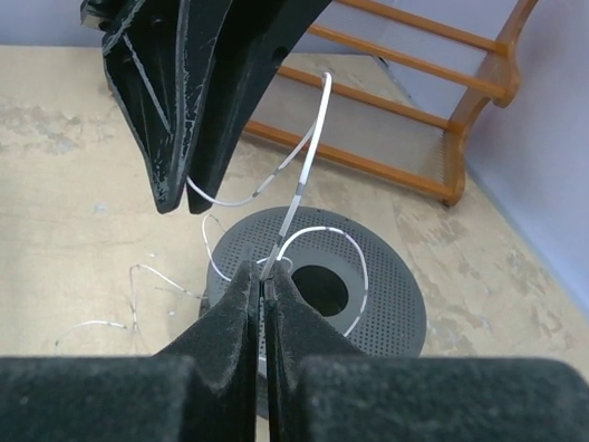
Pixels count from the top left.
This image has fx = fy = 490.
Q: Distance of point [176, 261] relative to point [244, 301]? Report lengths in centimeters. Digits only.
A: 40
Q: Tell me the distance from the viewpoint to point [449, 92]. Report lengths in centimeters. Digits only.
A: 78
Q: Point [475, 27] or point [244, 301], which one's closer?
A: point [244, 301]
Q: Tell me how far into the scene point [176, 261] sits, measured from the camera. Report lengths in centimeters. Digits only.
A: 49
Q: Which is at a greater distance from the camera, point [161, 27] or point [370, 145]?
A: point [370, 145]
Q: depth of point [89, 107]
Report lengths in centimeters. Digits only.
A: 62
